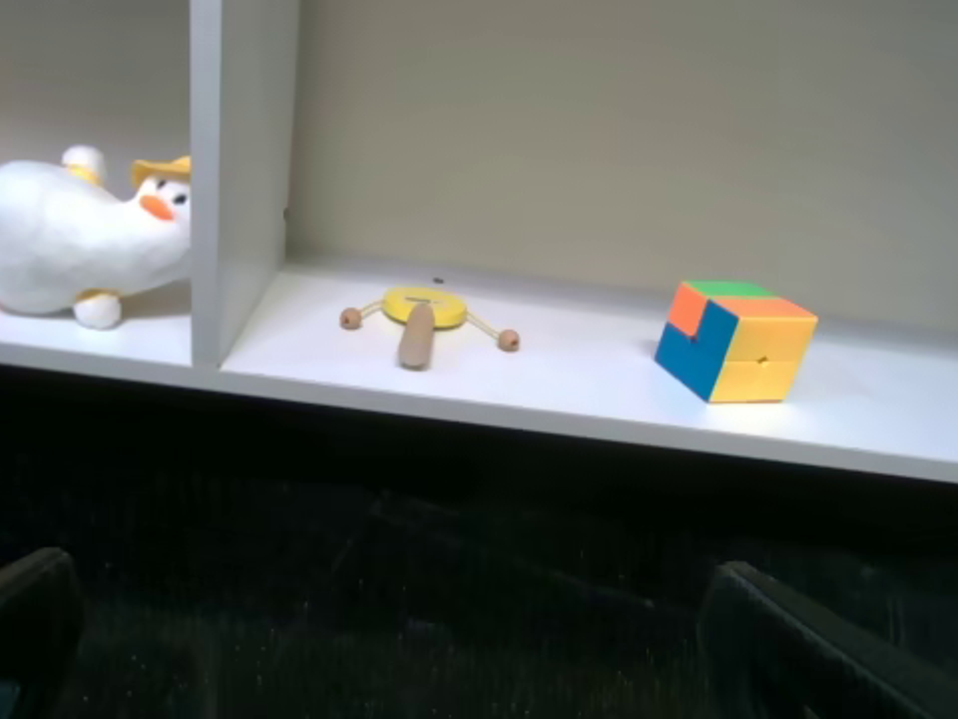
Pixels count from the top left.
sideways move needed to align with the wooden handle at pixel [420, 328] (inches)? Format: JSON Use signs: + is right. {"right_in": 0.4}
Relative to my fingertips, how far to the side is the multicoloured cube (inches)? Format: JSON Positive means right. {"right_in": 6.6}
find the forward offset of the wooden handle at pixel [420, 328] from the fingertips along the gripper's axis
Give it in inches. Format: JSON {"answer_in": 10.1}
